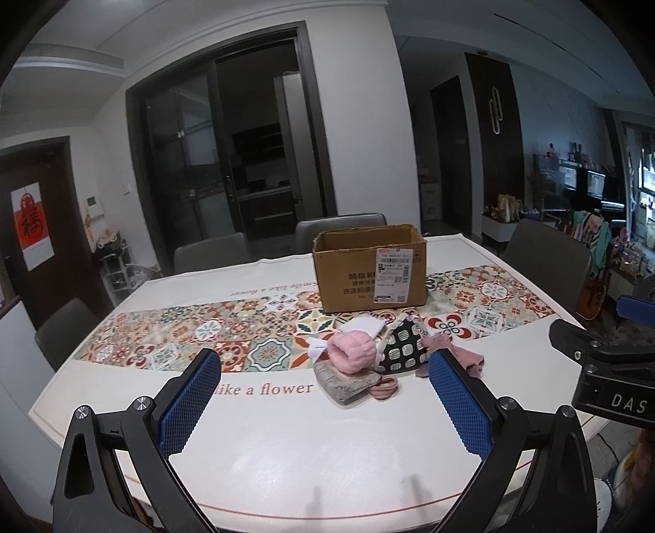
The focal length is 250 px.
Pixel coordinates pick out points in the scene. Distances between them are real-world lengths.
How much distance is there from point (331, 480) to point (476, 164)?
3033 mm

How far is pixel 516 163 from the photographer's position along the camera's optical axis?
203.0 cm

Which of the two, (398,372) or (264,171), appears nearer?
(398,372)

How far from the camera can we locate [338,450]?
0.891 feet

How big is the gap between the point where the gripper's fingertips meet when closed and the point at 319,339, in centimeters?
35.7

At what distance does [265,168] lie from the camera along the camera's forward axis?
138.54 inches

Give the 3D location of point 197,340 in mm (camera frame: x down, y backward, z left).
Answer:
(146, -535, 302)

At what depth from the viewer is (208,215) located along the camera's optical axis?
178.2 cm

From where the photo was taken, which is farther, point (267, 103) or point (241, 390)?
point (267, 103)

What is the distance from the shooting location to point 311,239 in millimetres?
963

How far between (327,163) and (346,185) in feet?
0.634

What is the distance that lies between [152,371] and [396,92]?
186.7 centimetres

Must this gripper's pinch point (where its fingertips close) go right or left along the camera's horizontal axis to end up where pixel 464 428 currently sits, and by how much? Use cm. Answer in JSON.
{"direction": "right", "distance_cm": 5.4}

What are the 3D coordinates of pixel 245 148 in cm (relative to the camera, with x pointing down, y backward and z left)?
(-196.7, -331.4, 120.3)

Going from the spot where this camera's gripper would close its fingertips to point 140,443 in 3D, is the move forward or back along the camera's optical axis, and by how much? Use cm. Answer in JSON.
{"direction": "back", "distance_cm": 8.2}

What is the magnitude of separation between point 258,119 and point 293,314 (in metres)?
3.560

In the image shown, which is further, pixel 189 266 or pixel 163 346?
pixel 189 266

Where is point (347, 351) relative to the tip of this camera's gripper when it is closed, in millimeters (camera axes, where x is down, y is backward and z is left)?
(70, -222, -33)

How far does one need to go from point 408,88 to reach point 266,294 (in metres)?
3.916

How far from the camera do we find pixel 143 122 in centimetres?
136.6

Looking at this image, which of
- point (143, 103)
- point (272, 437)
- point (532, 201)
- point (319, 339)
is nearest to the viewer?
point (272, 437)

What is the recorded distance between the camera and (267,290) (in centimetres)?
71.3

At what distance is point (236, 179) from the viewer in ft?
11.808

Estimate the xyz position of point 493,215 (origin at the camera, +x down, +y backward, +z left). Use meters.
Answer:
(-0.672, -2.161, -1.774)

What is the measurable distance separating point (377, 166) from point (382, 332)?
1.366 m

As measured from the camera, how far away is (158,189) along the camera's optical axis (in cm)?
165.4

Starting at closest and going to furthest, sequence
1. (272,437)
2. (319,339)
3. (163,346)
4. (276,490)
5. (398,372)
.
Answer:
(276,490)
(272,437)
(398,372)
(319,339)
(163,346)
